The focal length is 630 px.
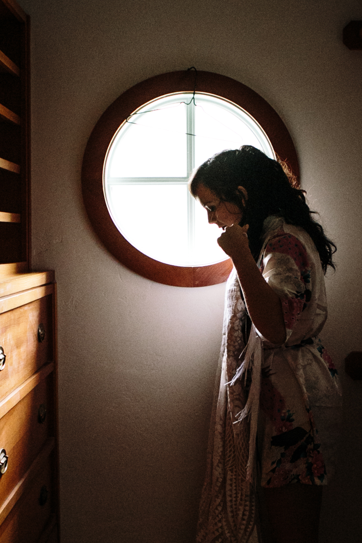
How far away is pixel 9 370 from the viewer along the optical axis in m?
1.54

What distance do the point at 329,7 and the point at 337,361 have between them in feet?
3.82

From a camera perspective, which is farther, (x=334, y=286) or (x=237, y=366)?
(x=334, y=286)

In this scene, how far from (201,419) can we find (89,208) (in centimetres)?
80

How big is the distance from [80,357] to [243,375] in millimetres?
606

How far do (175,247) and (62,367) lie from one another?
58cm

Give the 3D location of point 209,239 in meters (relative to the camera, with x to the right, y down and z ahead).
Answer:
(0.10, -0.11, 2.24)

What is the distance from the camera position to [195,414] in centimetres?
209

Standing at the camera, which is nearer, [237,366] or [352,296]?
[237,366]

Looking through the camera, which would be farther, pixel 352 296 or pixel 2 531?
pixel 352 296

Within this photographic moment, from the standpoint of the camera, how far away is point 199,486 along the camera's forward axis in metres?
2.09

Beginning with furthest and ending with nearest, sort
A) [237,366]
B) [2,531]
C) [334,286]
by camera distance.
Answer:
[334,286] > [237,366] > [2,531]

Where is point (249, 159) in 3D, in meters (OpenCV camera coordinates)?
(0.19, -0.31, 1.76)

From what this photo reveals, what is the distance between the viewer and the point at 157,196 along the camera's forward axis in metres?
2.24

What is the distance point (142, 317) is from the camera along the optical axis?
2080 millimetres

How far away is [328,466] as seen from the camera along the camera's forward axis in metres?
1.72

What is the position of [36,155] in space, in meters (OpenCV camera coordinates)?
(-0.48, -0.38, 2.07)

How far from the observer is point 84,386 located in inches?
82.0

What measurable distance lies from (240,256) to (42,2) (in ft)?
3.72

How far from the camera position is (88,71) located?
2.07 m

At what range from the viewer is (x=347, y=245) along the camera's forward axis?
2.11 meters

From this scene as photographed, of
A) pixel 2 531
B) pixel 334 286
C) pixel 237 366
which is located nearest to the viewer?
pixel 2 531

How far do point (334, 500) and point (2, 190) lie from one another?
1.51m
